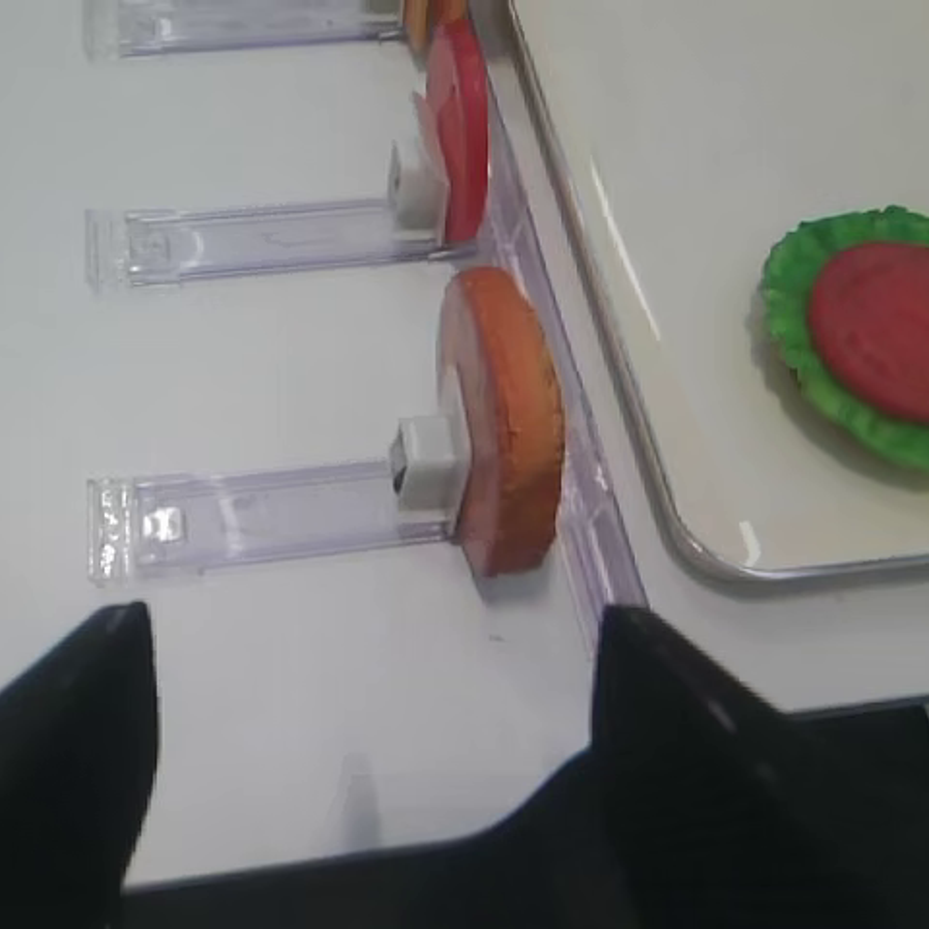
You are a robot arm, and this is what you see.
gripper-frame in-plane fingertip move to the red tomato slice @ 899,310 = right: 20 cm and down: 2 cm
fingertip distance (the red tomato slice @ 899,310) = 32 cm
